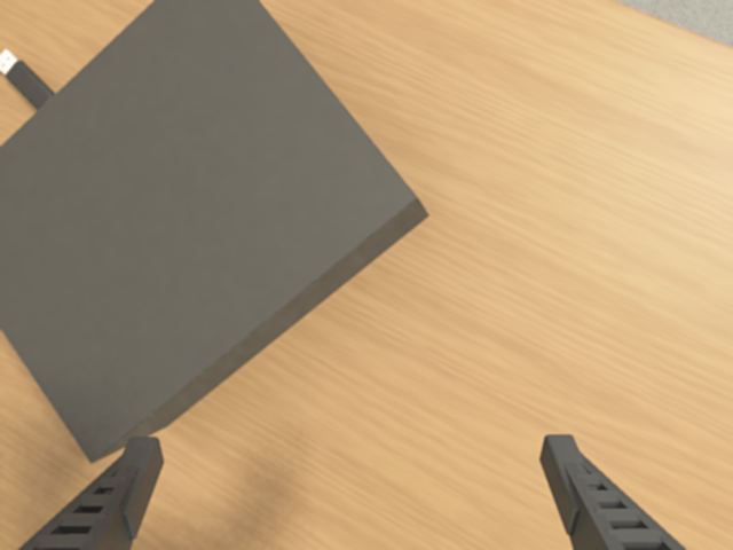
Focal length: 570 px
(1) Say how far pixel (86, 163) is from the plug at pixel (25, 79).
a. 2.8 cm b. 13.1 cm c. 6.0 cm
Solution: b
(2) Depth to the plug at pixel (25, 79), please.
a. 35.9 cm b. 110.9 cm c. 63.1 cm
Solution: a
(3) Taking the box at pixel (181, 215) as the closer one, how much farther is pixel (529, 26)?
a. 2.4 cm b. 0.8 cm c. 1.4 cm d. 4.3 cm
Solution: d
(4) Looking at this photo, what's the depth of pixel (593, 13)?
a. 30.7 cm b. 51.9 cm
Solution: a
